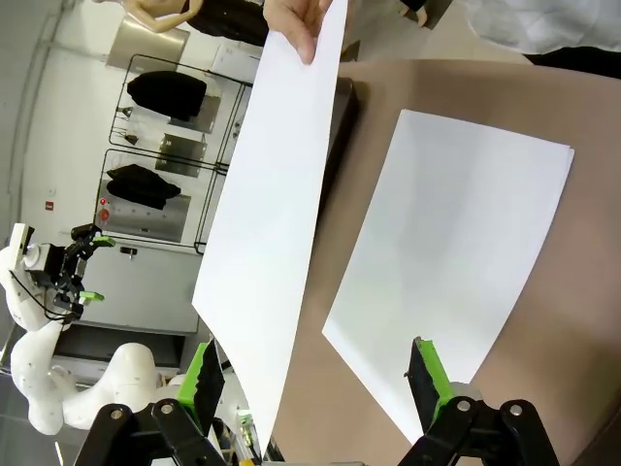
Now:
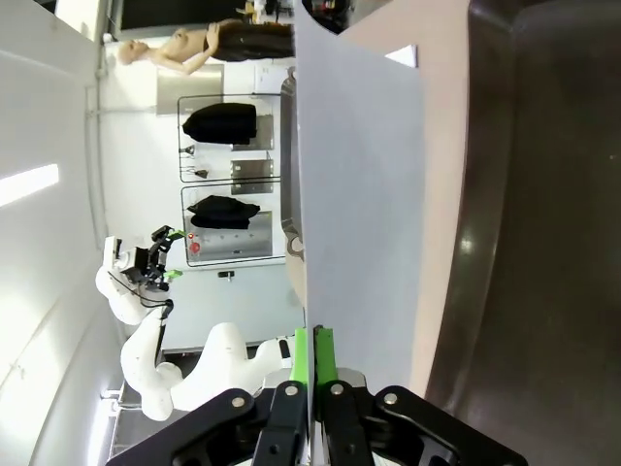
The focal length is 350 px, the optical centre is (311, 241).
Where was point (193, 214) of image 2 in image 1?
[111, 179]
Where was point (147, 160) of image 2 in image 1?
[81, 110]
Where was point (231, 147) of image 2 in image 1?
[168, 119]
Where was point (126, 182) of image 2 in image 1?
[54, 127]
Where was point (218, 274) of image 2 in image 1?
[121, 249]
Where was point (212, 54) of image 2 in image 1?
[189, 19]
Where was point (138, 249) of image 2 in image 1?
[52, 246]
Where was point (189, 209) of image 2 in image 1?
[109, 173]
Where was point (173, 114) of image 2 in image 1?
[122, 69]
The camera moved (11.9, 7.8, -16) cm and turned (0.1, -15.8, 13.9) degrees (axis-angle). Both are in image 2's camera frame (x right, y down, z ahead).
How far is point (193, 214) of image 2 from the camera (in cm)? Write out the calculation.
Match in image 1: (111, 179)
Lens distortion: too large to triangulate
Estimated depth ≈ 421.9 cm
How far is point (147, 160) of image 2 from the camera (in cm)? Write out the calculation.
Match in image 1: (81, 110)
Lens distortion: too large to triangulate
Estimated depth ≈ 383.2 cm
